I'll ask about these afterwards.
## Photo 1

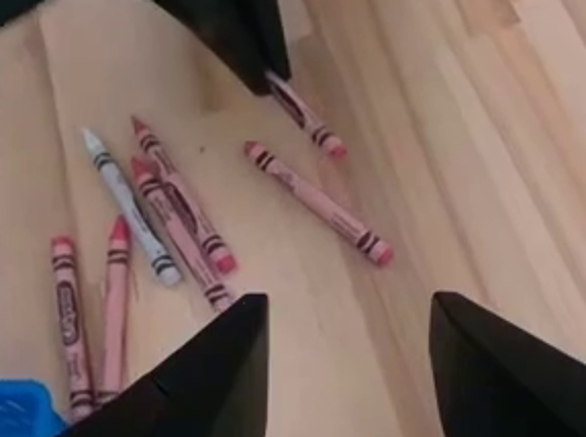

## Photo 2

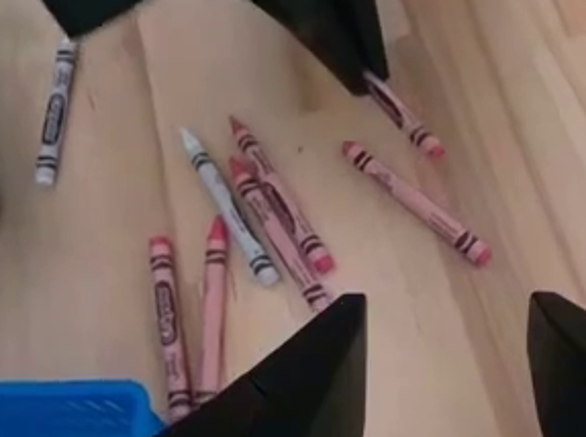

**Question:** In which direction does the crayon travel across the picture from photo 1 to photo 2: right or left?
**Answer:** Right.

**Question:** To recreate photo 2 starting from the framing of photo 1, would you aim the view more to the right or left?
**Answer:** Left.

